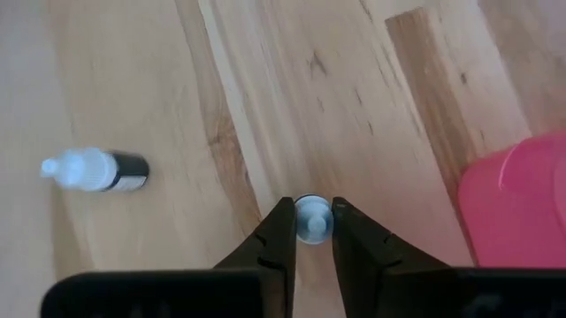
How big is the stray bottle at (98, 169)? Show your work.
Physical span: about 4.8 cm
Edges: (42, 169), (149, 169)
Apparent span = 149 - 42 = 107 px
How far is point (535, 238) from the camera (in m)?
0.08
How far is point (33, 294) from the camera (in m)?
0.15
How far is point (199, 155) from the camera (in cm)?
14.9
